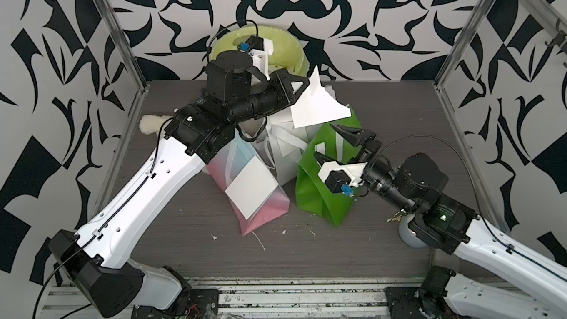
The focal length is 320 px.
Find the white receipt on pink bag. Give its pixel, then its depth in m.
(251, 188), 0.783 m
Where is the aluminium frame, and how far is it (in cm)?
(365, 296), 76.7 cm
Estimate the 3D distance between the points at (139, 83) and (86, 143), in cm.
37.8
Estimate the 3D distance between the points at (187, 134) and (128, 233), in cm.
14.9
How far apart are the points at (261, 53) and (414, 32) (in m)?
0.759
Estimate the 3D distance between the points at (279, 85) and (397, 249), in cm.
59.2
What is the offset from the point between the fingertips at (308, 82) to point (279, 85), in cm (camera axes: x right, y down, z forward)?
-6.1, 1.3, -8.6
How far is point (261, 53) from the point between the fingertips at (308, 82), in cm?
11.7
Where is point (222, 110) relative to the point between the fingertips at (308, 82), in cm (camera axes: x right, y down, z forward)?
-14.9, 5.9, -15.4
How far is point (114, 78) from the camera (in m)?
1.110
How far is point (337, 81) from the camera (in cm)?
129.1
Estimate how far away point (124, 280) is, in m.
0.417
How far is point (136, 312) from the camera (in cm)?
74.0
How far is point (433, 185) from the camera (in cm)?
48.1
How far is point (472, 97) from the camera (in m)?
1.098
